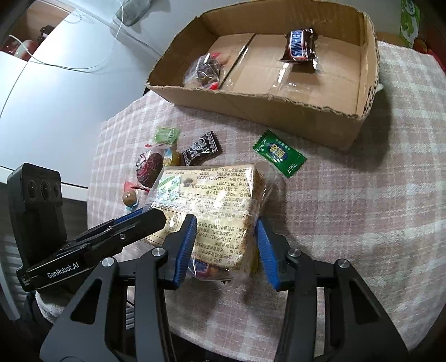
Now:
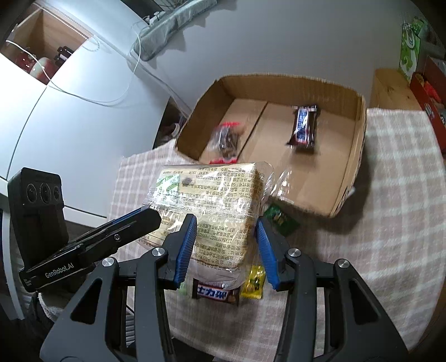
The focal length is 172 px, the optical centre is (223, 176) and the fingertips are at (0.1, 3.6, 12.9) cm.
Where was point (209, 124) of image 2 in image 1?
[188, 59]
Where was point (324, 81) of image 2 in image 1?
[317, 0]
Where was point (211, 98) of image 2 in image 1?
[191, 34]
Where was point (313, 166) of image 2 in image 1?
[317, 83]
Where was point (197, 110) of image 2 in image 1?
[173, 45]
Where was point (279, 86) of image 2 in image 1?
[267, 13]
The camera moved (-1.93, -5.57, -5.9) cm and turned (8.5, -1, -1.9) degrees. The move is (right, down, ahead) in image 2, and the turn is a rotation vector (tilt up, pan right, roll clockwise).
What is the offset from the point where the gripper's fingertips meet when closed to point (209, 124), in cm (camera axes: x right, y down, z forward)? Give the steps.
Match in image 1: (188, 59)
Lens distortion: too large to triangulate
Depth ≈ 31.2 cm
Right of the camera ≈ -2.7 cm
Down from the camera ≈ -9.8 cm
From the fingertips = (right, down, depth) - fingertips = (-2.7, -9.8, 31.2) - (0.1, 3.6, 12.9) = (-2.8, -13.4, 18.3) cm
If I closed now, would that point be between the fingertips? no
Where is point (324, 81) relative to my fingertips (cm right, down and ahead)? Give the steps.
Match in image 1: (317, 0)
Lens distortion: too large to triangulate
Depth ≈ 17.7 cm
Right of the camera ≈ 13.5 cm
Down from the camera ≈ -12.8 cm
From the fingertips = (right, down, depth) - fingertips = (13.5, -12.8, 17.7) - (0.1, 3.6, 12.9) = (13.4, -16.4, 4.8) cm
If I closed now, would that point be between the fingertips? no
